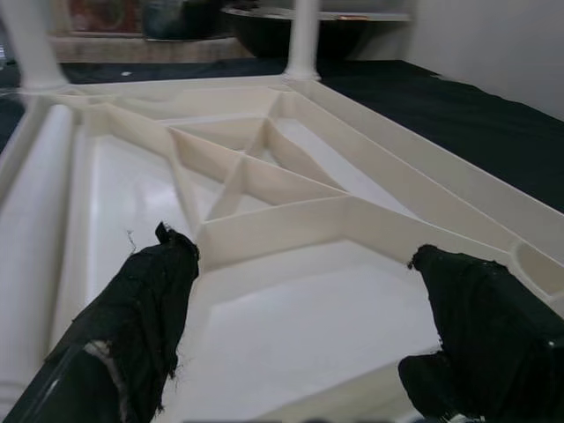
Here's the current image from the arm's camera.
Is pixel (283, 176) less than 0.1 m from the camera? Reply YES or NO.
NO.
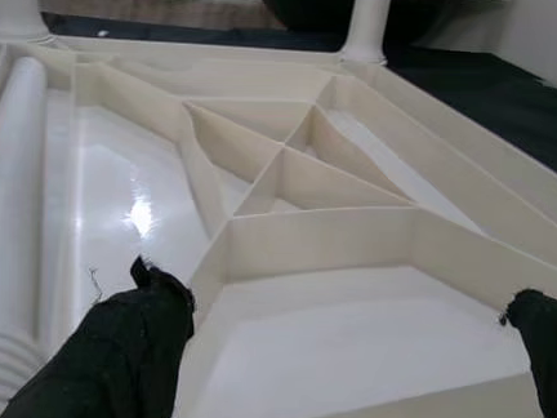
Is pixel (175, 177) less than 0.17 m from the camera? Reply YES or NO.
NO.
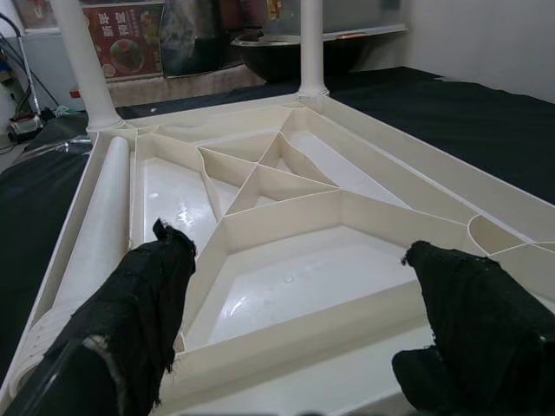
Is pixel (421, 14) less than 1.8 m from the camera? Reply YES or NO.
YES.
